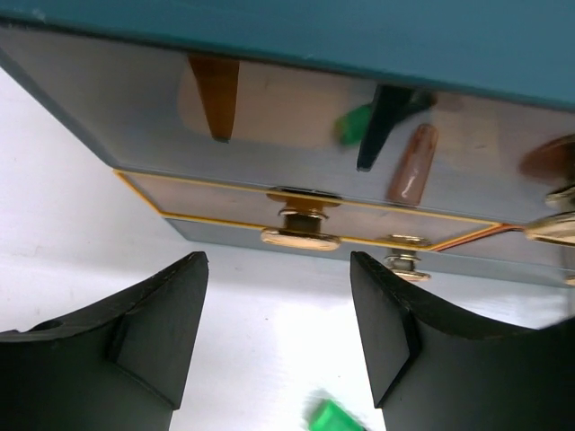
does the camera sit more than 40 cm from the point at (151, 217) Nope.
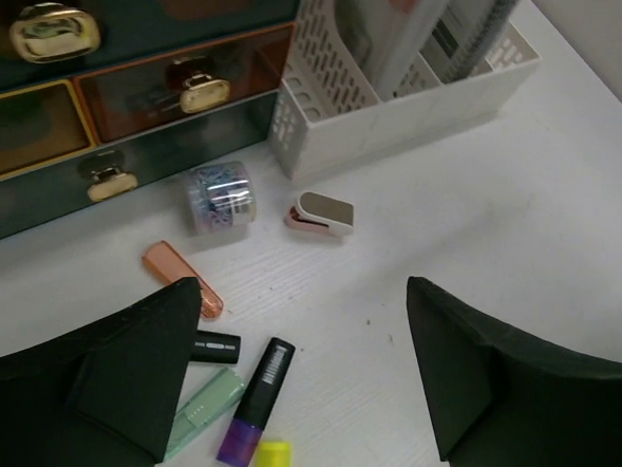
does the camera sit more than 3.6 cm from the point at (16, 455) Yep.
